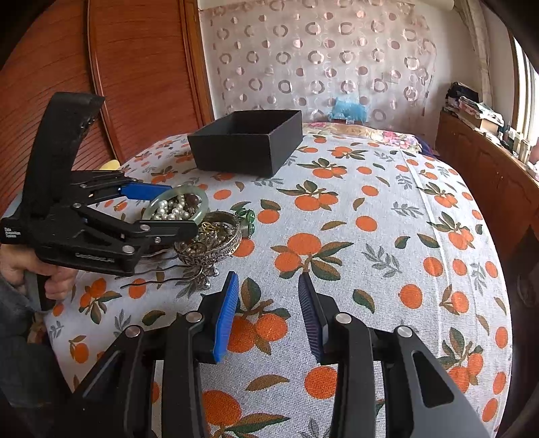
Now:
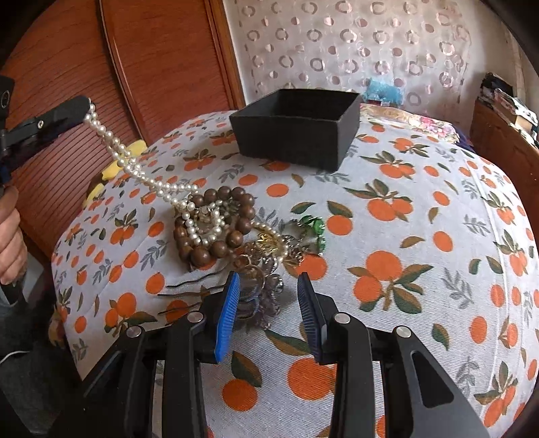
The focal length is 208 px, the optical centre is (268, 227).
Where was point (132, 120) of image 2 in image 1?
[107, 140]
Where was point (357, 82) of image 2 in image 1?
[323, 102]
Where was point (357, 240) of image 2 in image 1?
[282, 226]
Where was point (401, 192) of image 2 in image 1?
[329, 188]
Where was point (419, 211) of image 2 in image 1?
[344, 201]
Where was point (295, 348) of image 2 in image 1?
hidden
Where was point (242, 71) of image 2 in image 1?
[213, 94]
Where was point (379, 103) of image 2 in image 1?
[344, 121]
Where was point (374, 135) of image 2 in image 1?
[314, 146]
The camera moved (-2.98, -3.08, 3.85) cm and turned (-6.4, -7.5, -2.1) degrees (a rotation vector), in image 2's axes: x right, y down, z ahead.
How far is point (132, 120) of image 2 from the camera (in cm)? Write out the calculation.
Same point in image 1: (107, 140)
Lens distortion: too large to triangulate
Estimated depth ≈ 71.9 cm
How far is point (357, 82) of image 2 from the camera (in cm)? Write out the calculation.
Same point in image 1: (323, 102)
Lens distortion: too large to triangulate
Estimated depth ≈ 148.3 cm
